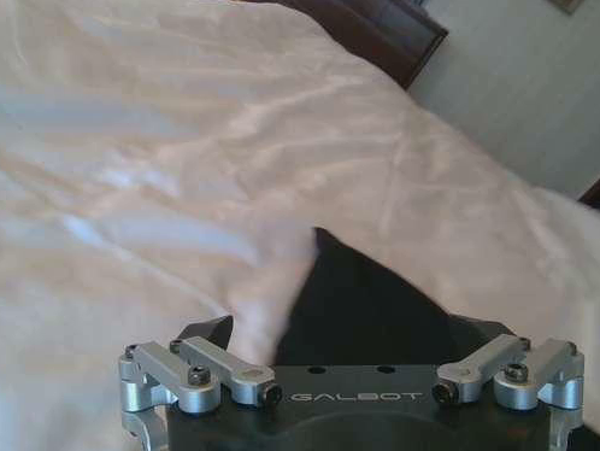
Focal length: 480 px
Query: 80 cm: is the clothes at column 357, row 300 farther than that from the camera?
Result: no
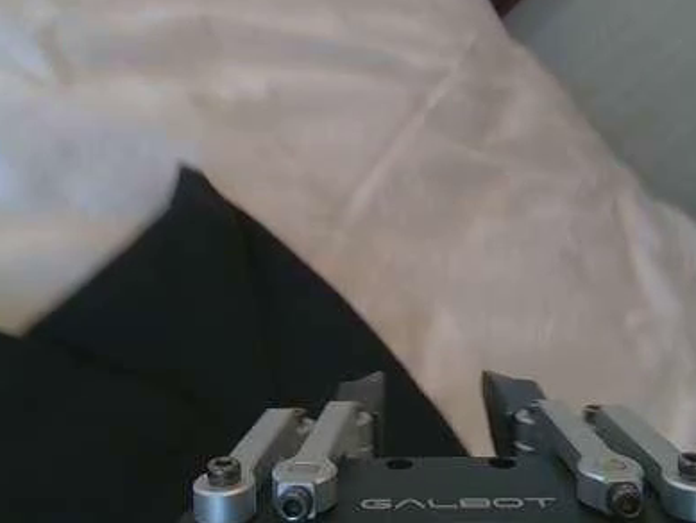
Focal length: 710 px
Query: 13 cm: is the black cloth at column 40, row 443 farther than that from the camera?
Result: yes
